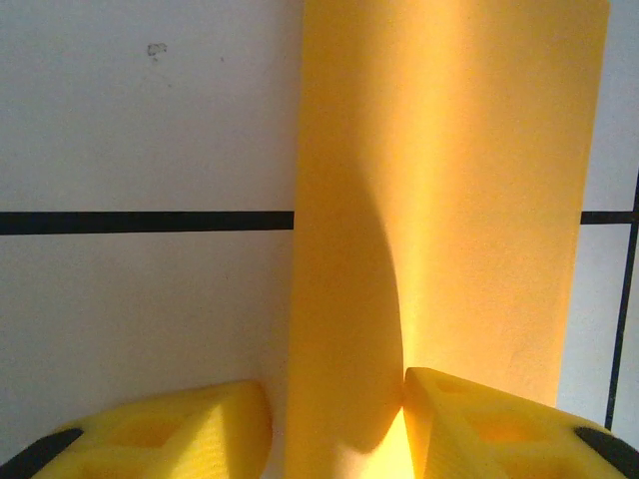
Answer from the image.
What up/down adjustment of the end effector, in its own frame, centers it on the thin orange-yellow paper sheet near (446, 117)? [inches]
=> Up 2.3 in
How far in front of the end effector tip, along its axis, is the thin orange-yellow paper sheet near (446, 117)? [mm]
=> ~16 mm
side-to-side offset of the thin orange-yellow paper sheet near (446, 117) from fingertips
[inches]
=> Right 1.0 in
